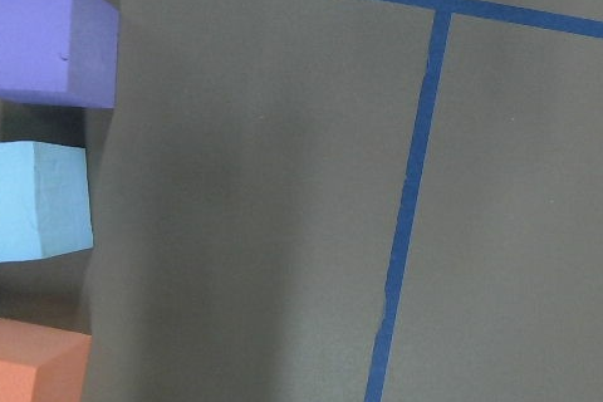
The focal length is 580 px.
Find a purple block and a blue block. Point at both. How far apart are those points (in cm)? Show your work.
Purple block: pixel (34, 35), depth ~ 29.8 cm
Blue block: pixel (14, 199), depth ~ 29.3 cm
Gap across the image ~ 8.4 cm
Depth gap = 29.8 - 29.3 = 0.5 cm
Distance = sqrt(gap across the image**2 + depth gap**2) = sqrt(8.4**2 + 0.5**2) = 8.4 cm
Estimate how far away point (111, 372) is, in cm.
35.9
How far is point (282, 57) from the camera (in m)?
0.356
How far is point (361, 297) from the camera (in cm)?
35.7
